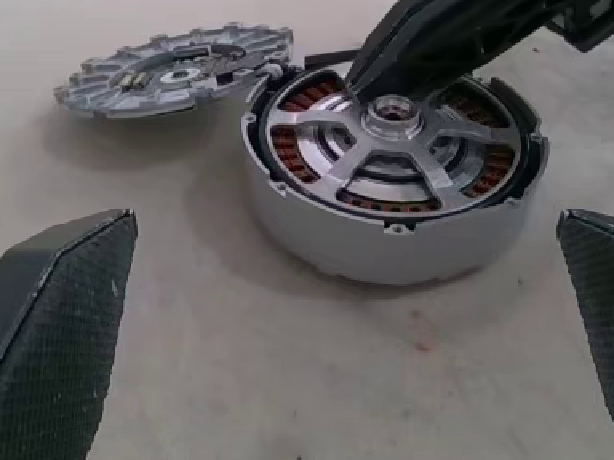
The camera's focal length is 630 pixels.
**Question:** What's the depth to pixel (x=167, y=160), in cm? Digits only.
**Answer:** 21.7

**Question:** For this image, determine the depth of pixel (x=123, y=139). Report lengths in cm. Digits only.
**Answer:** 22.4

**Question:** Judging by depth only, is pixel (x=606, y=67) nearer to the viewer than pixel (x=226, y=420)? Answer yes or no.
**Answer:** No.

